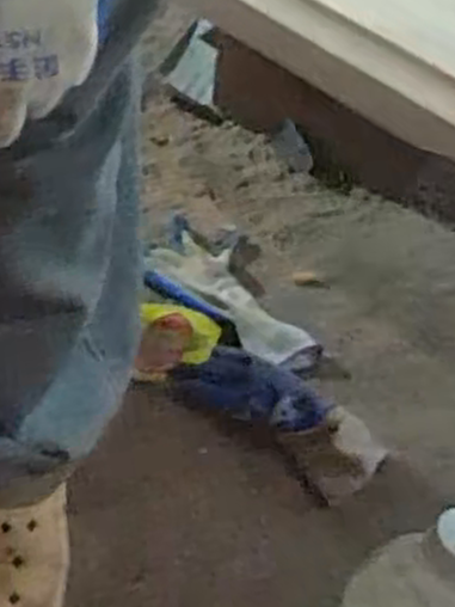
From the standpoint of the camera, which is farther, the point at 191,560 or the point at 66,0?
the point at 191,560

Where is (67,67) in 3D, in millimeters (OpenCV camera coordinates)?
(-77, -113, 445)

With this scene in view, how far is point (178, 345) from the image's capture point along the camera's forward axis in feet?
2.837

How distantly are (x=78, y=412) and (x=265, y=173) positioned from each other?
17.65 inches

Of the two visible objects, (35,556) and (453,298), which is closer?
(35,556)

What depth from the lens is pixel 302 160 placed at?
1052 mm

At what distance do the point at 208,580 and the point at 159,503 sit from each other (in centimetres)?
7.2

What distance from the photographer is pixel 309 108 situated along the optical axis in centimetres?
108.3

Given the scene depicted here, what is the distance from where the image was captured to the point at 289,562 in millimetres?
759

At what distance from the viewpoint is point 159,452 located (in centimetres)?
81.2

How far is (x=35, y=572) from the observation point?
2.221 ft

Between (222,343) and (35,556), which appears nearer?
(35,556)

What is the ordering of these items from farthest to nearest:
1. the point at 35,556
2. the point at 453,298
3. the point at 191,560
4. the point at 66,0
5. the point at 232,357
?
the point at 453,298
the point at 232,357
the point at 191,560
the point at 35,556
the point at 66,0

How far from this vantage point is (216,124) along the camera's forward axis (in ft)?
3.589

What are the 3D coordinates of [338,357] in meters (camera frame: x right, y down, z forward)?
(0.101, 0.048, 0.885)

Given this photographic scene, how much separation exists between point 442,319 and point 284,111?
31.6 centimetres

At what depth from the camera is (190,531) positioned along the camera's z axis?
2.545 feet

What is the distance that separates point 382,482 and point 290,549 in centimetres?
9.2

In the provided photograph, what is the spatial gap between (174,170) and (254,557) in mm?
450

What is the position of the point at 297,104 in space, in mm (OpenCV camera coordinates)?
(82, -230, 1086)

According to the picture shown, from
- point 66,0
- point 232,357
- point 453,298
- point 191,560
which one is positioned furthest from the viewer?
point 453,298

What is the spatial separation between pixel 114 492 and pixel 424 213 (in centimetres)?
47.5

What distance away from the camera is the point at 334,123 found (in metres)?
1.076
